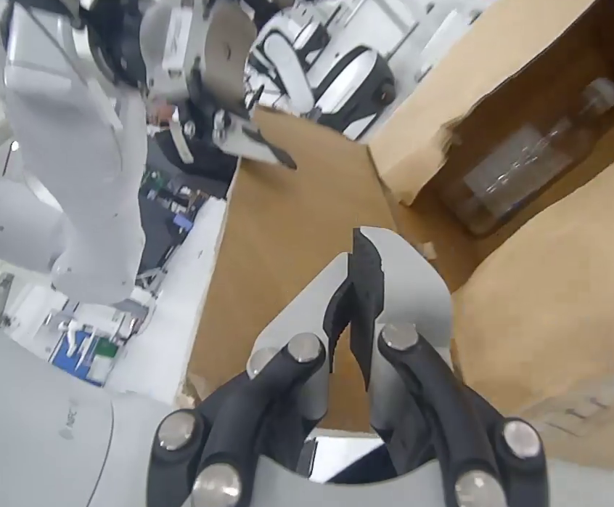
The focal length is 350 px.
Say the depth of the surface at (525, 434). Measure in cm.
6.4
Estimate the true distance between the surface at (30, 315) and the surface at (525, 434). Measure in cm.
648.2
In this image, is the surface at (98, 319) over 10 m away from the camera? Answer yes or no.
No.
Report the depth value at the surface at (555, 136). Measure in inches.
11.8
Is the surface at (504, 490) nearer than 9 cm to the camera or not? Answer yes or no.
Yes.
